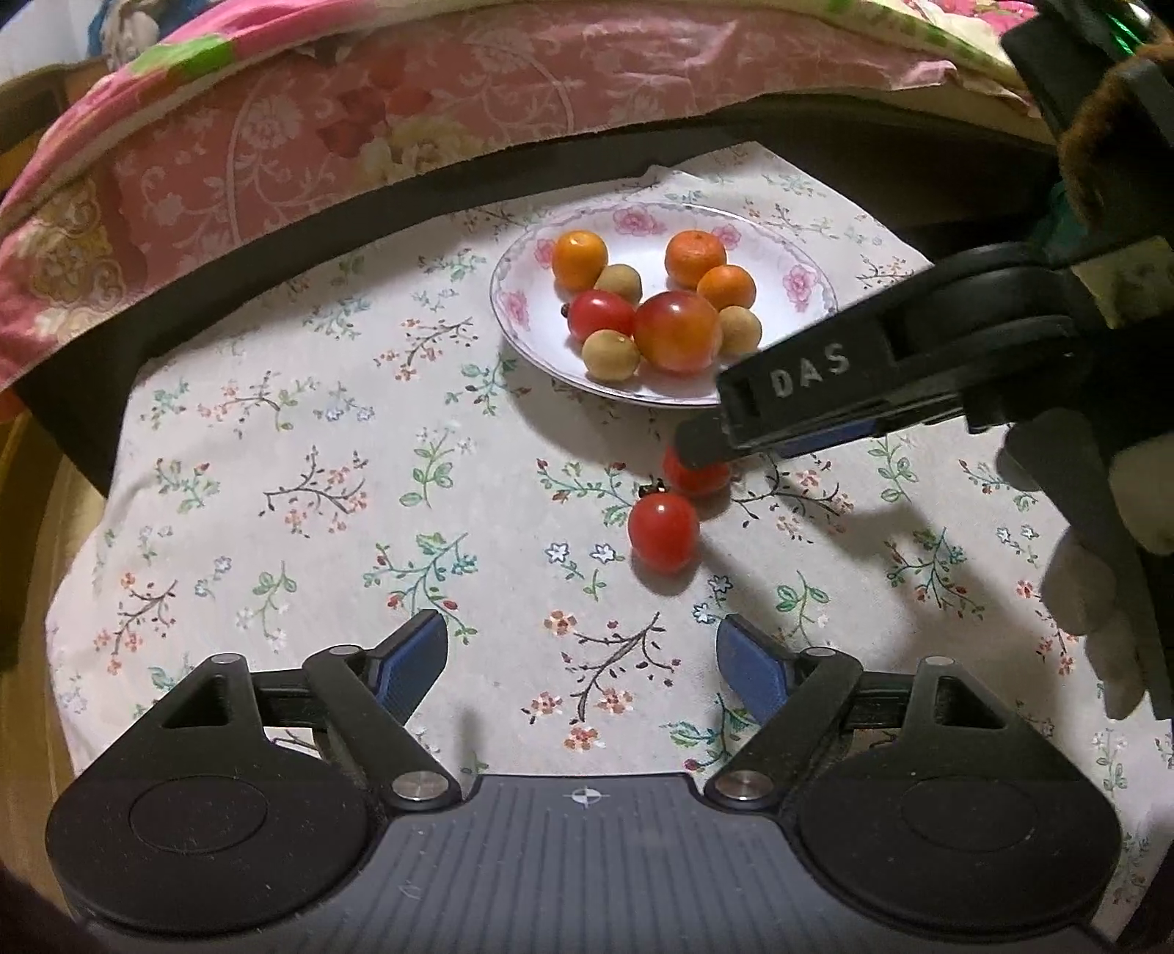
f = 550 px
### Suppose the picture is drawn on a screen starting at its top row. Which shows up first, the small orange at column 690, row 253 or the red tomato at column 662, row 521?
the small orange

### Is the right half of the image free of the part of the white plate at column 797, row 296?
no

